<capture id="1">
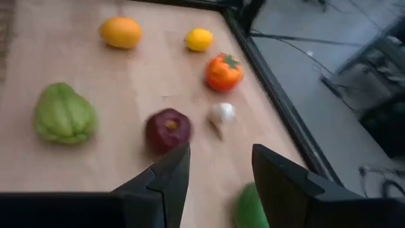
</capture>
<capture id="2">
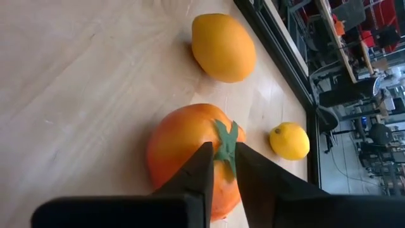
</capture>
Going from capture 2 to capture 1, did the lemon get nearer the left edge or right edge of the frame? left edge
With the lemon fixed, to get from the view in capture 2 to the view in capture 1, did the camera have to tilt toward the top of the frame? no
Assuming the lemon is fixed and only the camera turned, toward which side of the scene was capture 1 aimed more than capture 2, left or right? right
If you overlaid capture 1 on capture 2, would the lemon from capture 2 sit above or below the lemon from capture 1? below
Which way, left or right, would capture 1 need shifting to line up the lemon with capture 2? right
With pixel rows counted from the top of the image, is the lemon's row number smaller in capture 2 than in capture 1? no
